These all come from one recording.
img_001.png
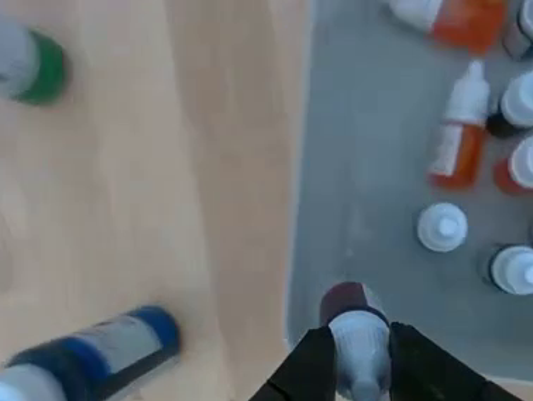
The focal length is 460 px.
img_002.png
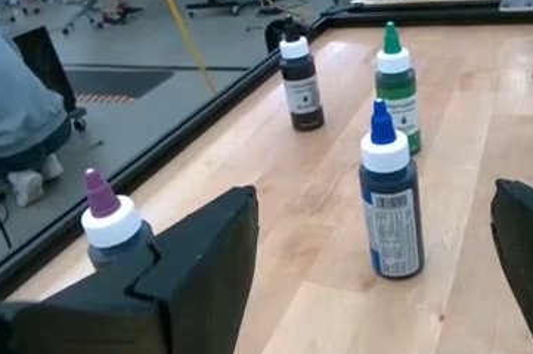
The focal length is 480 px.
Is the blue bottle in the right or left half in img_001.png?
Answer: Left.
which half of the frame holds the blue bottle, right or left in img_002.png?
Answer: Right.
